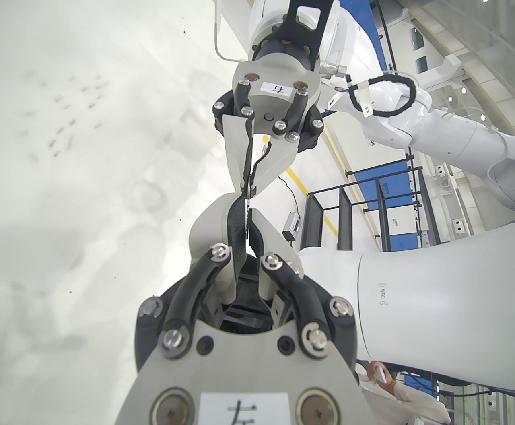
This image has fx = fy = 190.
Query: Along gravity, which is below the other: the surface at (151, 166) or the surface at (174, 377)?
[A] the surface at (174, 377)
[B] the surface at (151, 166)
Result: B
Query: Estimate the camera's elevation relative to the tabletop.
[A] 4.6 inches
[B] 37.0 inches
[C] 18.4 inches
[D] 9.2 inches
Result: D
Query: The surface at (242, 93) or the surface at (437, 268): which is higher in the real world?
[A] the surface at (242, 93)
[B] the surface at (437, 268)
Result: B
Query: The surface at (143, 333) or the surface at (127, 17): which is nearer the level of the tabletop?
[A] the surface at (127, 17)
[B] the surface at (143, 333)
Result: A
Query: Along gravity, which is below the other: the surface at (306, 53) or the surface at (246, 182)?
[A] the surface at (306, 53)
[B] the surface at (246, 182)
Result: B
